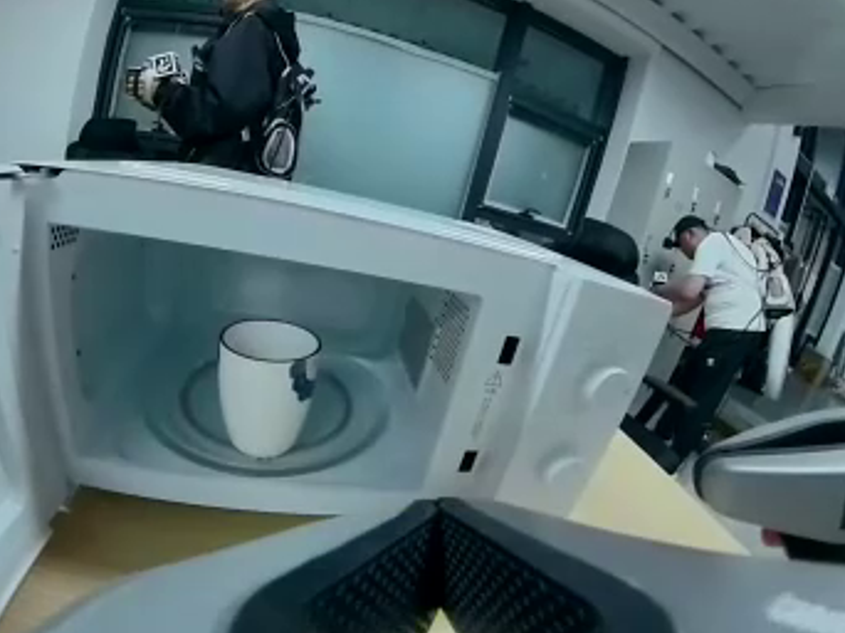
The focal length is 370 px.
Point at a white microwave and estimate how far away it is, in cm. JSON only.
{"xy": [576, 362], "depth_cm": 23.5}
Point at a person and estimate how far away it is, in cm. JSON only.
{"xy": [233, 67], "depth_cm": 82.0}
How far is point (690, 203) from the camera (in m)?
2.01
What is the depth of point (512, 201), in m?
2.49
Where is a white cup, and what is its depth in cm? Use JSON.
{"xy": [270, 384], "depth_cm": 24.2}
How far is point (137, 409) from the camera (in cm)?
27.2
